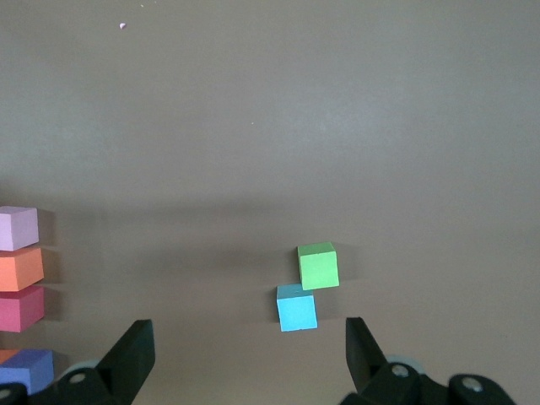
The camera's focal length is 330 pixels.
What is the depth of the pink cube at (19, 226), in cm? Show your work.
Physical size ≈ 7.0 cm
Opposite edges: (19, 207), (19, 248)
Size in the image = 248 - 207 = 41 px
Distance from the camera = focal length × physical size / size in the image = 330 × 7.0 / 41 = 56.3 cm
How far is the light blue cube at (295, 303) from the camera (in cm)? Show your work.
Physical size ≈ 7.4 cm
Opposite edges: (293, 284), (299, 329)
Size in the image = √((299 - 293)² + (329 - 284)²) = 45 px
Distance from the camera = focal length × physical size / size in the image = 330 × 7.4 / 45 = 54.3 cm
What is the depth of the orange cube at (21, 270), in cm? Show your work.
Physical size ≈ 6.9 cm
Opposite edges: (21, 249), (21, 289)
Size in the image = 289 - 249 = 40 px
Distance from the camera = focal length × physical size / size in the image = 330 × 6.9 / 40 = 56.9 cm
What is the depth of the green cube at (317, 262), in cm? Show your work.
Physical size ≈ 7.3 cm
Opposite edges: (316, 244), (320, 287)
Size in the image = √((320 - 316)² + (287 - 244)²) = 43 px
Distance from the camera = focal length × physical size / size in the image = 330 × 7.3 / 43 = 56.0 cm
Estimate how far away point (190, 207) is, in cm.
57.9
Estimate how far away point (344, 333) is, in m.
0.606
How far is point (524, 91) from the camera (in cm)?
53.5
